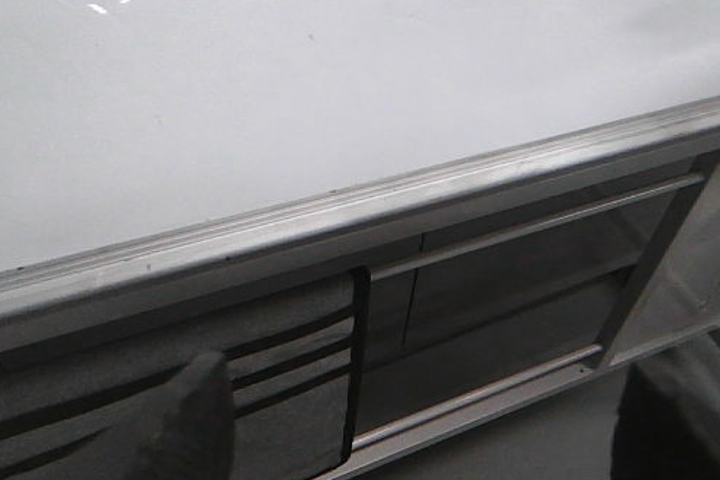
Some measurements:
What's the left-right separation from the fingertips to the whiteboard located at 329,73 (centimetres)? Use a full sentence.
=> Lining my fingers up with the whiteboard located at 329,73 takes a sideways move of 4.4 centimeters to the left.
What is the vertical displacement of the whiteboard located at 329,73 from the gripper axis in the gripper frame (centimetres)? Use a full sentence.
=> The tool-frame vertical offset from the gripper line to the whiteboard located at 329,73 comes out to 1.2 centimeters up.
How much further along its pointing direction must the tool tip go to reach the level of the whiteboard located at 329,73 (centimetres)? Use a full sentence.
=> Projected onto the approach axis, the distance from the fingertips to the whiteboard located at 329,73 comes to 23.7 centimeters.
